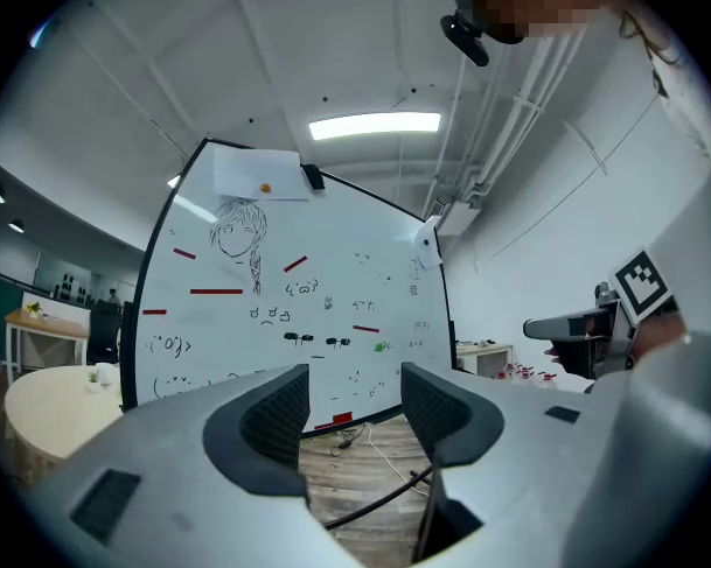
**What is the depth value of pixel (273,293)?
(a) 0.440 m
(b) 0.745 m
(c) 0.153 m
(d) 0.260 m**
a

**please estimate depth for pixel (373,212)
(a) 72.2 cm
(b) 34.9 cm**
a

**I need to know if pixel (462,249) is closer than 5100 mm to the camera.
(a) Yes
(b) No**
a

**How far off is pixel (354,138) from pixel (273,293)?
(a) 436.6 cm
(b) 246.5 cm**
b

